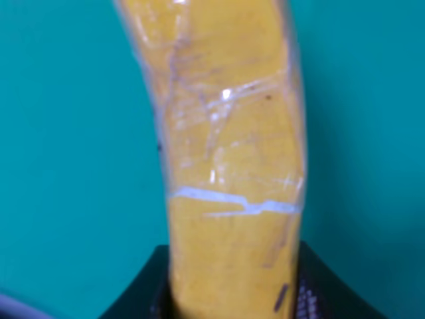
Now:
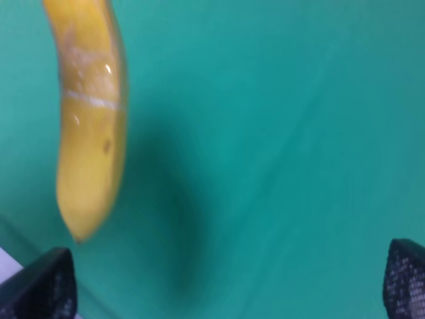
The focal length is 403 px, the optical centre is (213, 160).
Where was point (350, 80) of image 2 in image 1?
out of view
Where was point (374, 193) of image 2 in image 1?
out of view
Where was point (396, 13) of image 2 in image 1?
out of view
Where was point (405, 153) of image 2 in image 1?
out of view
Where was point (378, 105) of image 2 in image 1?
out of view
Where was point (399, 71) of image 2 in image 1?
out of view
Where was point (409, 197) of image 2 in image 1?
out of view
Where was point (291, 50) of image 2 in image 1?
out of view
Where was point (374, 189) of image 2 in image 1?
out of view
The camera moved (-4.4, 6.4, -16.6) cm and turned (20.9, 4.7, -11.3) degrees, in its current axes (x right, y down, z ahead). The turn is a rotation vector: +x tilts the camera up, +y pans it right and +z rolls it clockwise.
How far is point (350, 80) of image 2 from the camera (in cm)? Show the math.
In image 1: out of view, so can't triangulate
Depth ≈ 44.3 cm
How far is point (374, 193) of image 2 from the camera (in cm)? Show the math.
In image 1: out of view, so can't triangulate
Depth ≈ 43.2 cm
